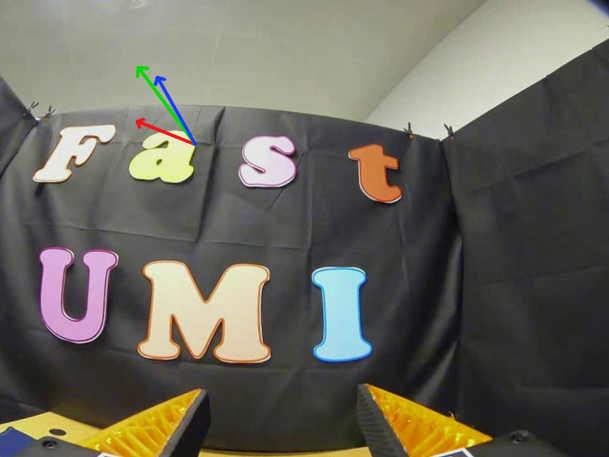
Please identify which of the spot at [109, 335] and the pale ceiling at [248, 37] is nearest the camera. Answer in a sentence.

The spot at [109, 335] is the nearer one.

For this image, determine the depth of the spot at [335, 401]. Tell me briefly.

Somewhere near 70 centimeters.

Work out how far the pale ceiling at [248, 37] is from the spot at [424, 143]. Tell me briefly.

~148 centimeters

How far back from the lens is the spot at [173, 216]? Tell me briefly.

Close to 79 centimeters.

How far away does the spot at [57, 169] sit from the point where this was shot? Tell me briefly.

Close to 72 centimeters.

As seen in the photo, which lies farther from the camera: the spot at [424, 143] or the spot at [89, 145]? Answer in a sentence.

The farther one is the spot at [424, 143].

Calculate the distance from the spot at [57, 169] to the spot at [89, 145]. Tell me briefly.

Roughly 15 centimeters in a straight line.

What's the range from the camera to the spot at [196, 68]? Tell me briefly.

Estimated at 185 centimeters.

